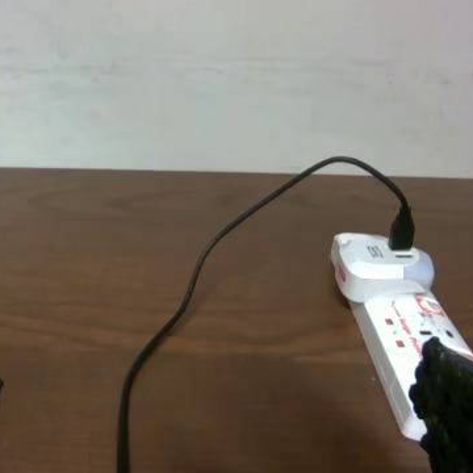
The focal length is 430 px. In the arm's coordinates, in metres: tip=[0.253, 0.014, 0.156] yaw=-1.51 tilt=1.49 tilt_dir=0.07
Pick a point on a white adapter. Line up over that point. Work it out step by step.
White adapter: pixel (384, 276)
Where the gripper would land: below the picture
Offset right in the picture ≈ 0.144 m
Offset up in the picture ≈ 0.204 m
Picture right, in the arm's axes = (cos(yaw), sin(yaw)) = (cos(-1.51), sin(-1.51)) = (0.061, -0.998)
Picture up, in the arm's axes = (-sin(yaw), cos(yaw)) = (0.998, 0.061)
Move = offset right × picture right + offset up × picture up = 0.144 × (0.061, -0.998) + 0.204 × (0.998, 0.061) = (0.212, -0.131) m
Goal = tip + move = (0.253, 0.014) + (0.212, -0.131) = (0.465, -0.117) m
Length of the move = √(0.212² + (-0.131)²) = 0.249 m
Lined up before moving (within 0.02 m)? 0.249 ≥ 0.02, so no
